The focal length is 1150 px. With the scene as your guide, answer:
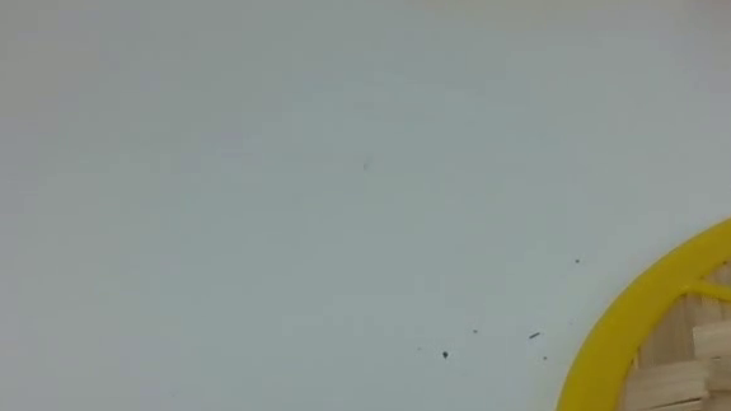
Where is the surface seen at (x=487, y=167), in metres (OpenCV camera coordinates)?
(0.041, -0.013, 0.388)

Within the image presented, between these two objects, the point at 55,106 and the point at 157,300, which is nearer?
the point at 157,300

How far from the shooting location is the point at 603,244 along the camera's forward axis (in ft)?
1.153

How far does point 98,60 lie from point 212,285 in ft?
0.508

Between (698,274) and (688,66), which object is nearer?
(698,274)

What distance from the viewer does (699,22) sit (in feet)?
1.449

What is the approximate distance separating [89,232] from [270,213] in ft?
0.203

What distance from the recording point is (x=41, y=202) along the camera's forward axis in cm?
40.2

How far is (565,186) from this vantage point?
0.375m

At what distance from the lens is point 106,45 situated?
0.482 meters

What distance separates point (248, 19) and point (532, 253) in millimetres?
191

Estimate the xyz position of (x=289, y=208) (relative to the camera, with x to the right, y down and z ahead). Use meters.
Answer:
(-0.026, 0.001, 0.383)

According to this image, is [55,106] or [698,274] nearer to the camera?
[698,274]

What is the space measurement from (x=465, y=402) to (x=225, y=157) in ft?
0.476

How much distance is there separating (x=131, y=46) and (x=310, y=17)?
0.075 m

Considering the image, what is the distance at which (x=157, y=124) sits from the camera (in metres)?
0.432

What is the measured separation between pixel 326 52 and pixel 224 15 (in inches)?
2.31

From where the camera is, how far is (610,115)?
403mm

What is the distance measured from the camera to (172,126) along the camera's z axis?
429 mm

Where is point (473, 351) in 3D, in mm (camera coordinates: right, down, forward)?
(31, 41, 323)

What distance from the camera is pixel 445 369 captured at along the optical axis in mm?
319
